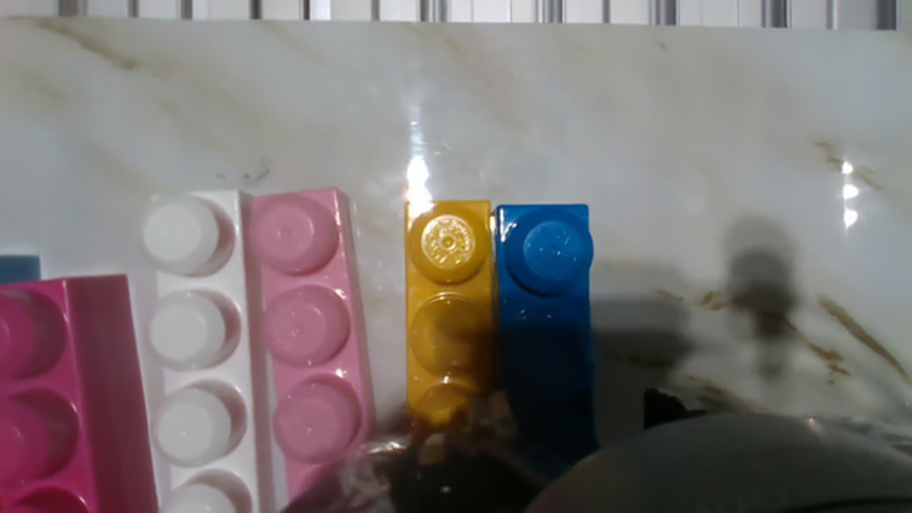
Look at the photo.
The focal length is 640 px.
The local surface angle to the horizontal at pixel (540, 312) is 27°.
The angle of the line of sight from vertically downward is 2°.
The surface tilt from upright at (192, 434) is 86°.
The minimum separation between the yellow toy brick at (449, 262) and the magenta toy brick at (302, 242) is 1.3 cm.
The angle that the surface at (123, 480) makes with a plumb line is 4°.
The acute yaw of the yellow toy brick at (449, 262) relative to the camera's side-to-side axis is 90°.
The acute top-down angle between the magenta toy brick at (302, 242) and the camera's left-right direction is 82°.
